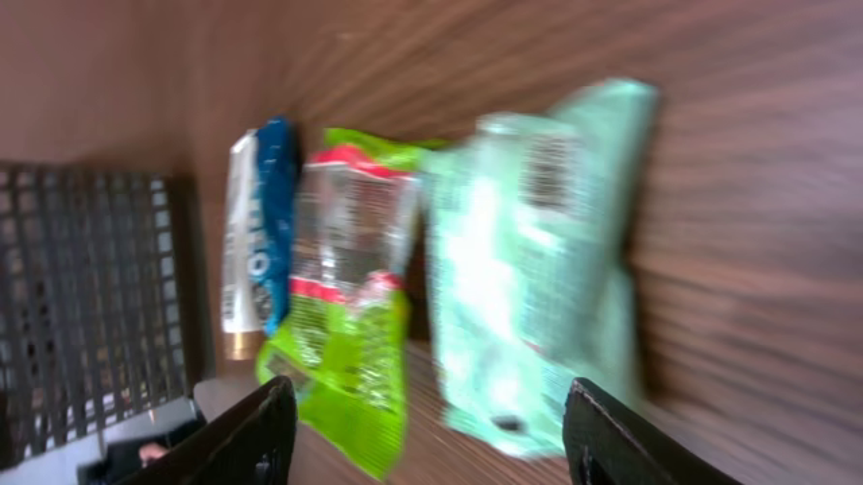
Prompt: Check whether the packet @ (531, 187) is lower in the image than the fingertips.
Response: no

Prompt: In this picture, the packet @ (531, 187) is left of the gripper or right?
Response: right

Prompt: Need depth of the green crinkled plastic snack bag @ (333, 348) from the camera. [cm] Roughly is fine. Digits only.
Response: 24

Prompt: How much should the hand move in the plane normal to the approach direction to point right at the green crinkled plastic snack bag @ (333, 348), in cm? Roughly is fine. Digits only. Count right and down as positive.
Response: -5, 8

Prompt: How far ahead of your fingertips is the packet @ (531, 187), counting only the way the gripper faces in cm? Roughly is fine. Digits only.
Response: 6

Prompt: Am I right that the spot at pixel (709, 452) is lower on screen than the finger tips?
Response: yes

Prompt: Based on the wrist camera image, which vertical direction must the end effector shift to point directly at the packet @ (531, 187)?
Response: up

